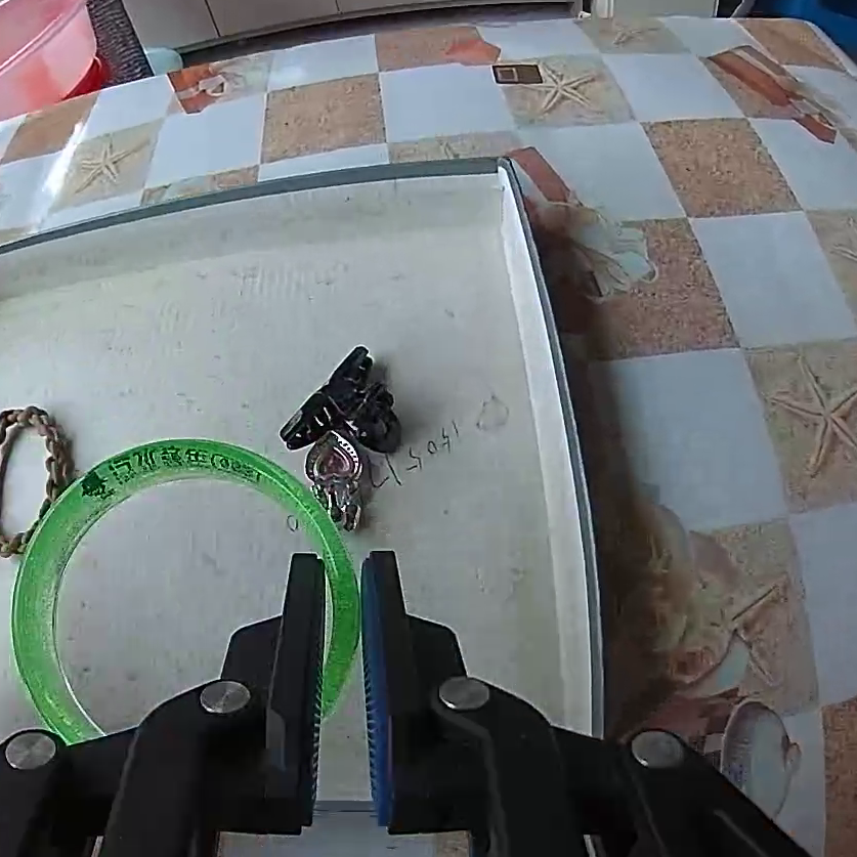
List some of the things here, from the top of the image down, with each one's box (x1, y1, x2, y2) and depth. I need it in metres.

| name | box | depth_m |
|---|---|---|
| black hair claw clip | [281, 346, 401, 454] | 0.200 |
| silver pendant | [305, 431, 367, 531] | 0.201 |

